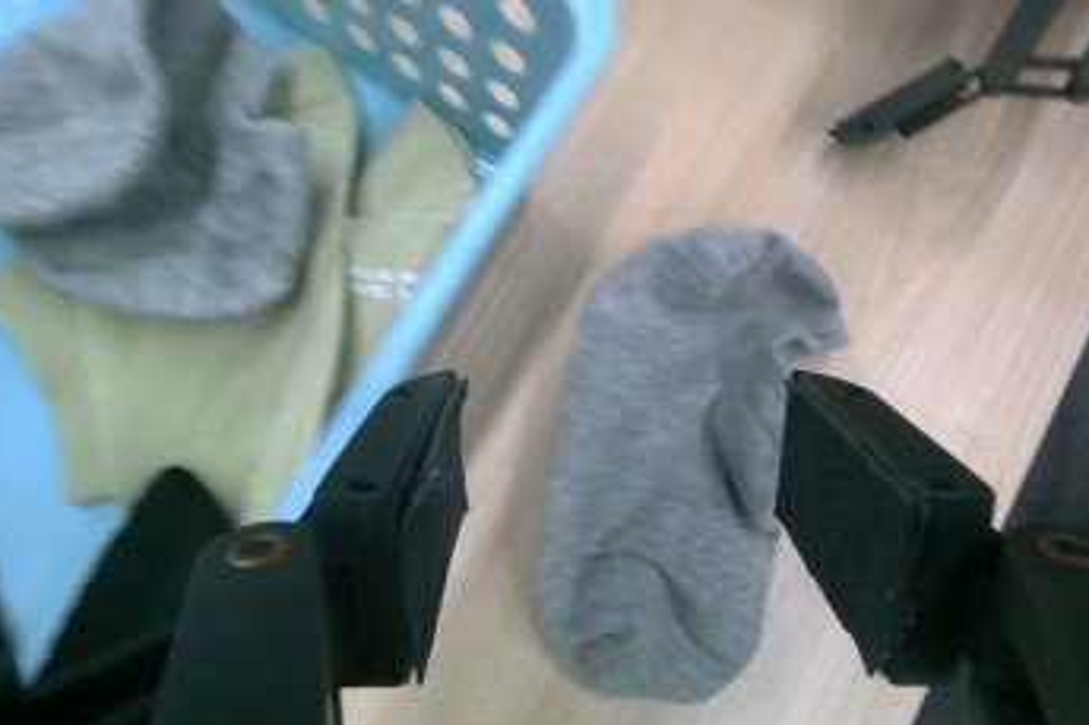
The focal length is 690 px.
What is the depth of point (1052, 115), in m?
0.248
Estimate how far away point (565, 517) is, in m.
0.193
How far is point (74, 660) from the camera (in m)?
0.170
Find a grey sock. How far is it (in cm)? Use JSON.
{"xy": [713, 308], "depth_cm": 20.6}
